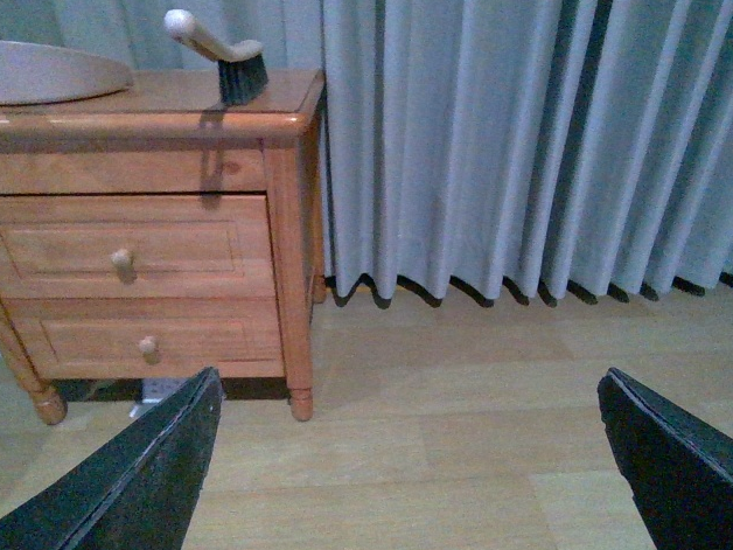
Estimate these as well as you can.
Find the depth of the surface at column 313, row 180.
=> About 845 millimeters
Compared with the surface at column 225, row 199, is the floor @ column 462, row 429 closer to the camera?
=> No
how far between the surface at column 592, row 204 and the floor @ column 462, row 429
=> About 548 millimeters
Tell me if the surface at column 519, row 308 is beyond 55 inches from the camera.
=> No
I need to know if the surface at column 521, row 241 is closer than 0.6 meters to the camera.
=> No
